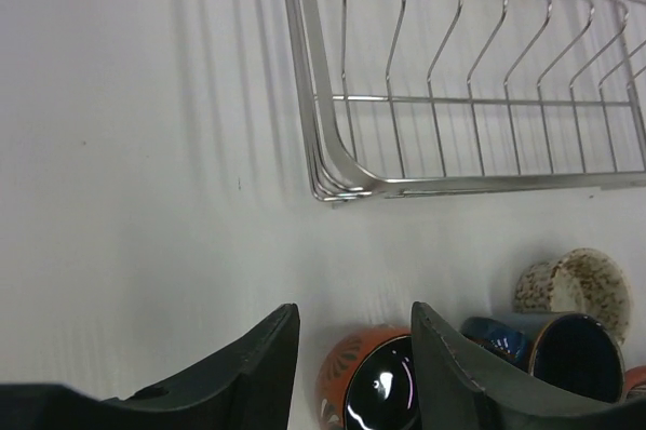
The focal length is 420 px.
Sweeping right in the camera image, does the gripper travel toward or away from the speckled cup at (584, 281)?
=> toward
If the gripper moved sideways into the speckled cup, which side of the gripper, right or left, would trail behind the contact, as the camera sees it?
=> left
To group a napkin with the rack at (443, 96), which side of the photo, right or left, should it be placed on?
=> right
